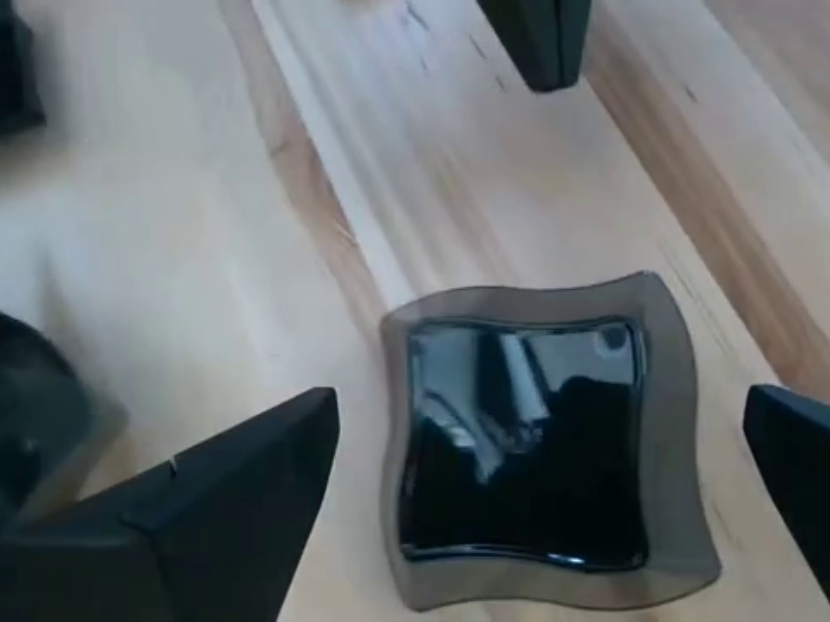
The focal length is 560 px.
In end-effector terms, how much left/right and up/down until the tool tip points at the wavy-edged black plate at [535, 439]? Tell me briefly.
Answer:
Slide 0.2 cm left and 2.6 cm down.
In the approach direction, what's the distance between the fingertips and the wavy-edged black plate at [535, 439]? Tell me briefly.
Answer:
2.8 cm more.
